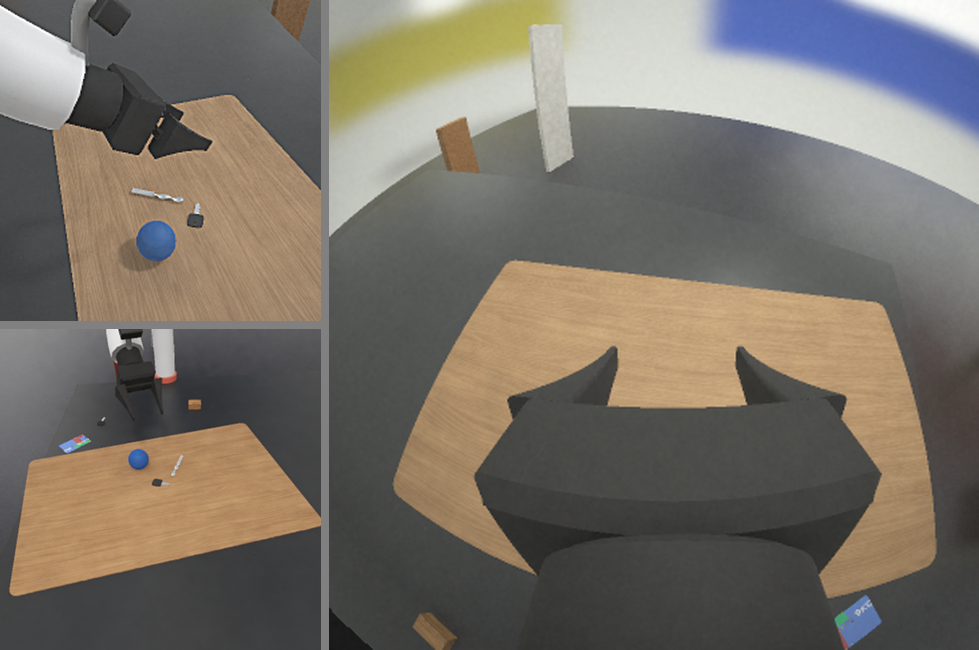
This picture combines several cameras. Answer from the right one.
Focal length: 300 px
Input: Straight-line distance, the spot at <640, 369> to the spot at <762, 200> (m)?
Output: 2.082 meters
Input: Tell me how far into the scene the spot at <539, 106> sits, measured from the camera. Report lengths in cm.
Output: The depth is 185.3 centimeters.
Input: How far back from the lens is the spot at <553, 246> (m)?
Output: 0.521 meters, roughly.
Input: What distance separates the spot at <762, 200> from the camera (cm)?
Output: 200.7 centimeters.
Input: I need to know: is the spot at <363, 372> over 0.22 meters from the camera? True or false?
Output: true
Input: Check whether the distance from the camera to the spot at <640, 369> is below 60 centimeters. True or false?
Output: true
